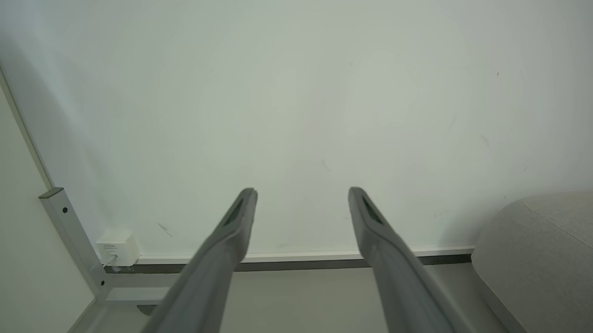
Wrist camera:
**Compute the depth of the spot at pixel 379,249 in camera coordinates.
Options: 2cm | 14cm | 4cm | 7cm**
7cm

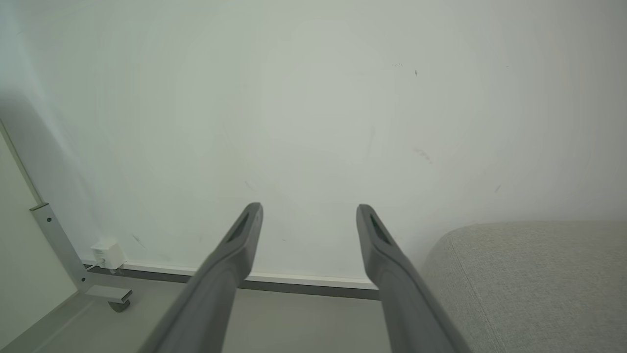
**Compute the depth of the spot at pixel 456,90 in camera coordinates.
Options: 45cm | 362cm | 90cm | 181cm**
45cm

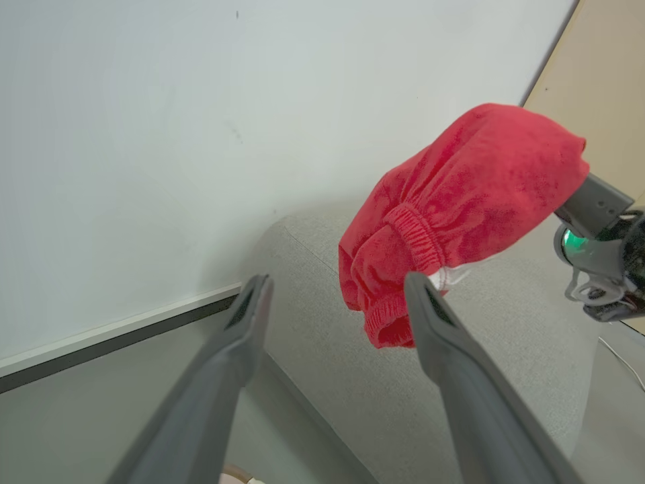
**Compute the depth of the spot at pixel 562,412 in camera coordinates.
Options: 73cm | 39cm**
39cm

